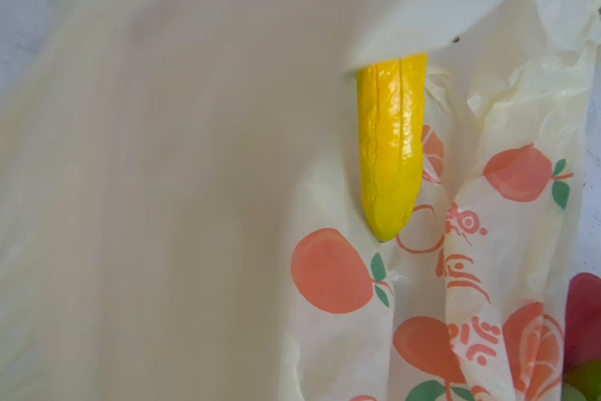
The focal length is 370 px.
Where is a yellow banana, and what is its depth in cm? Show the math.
Location: (392, 81)
Opposite edges: (359, 145), (421, 148)
Span in the image = √((421 - 359)² + (148 - 145)²) = 62 px
Actual span ≈ 3.1 cm
Depth = focal length · actual span / span in the image = 370 · 3.1 / 62 = 18.5 cm
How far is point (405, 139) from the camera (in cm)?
18.6
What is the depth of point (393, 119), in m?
0.183
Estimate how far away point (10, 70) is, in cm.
15.4
